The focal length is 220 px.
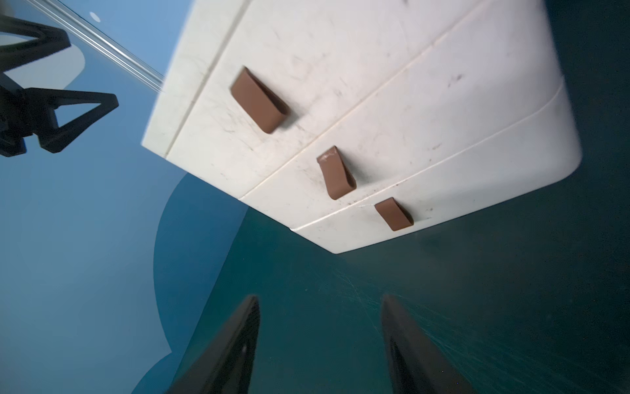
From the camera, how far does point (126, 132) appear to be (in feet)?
1.890

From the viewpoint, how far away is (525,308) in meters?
0.152

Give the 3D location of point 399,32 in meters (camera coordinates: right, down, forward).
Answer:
(0.041, -0.070, 0.106)

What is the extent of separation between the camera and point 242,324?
0.245 feet

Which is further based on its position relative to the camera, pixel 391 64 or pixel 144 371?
pixel 144 371

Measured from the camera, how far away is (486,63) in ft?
0.363

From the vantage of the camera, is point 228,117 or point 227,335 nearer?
point 227,335

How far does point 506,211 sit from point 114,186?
74.8 cm

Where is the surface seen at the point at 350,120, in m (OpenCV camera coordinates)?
(0.023, -0.041, 0.143)

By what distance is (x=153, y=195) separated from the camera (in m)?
0.594

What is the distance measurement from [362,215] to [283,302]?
8.45 inches

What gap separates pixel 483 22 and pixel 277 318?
38.1cm

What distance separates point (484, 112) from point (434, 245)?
129 millimetres

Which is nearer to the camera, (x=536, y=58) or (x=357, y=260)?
(x=536, y=58)

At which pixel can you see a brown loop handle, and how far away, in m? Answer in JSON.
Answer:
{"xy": [260, 101], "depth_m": 0.129}

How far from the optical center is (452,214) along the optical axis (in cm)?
20.6

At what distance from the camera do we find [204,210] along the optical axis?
0.671 meters

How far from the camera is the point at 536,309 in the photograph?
5.80 inches
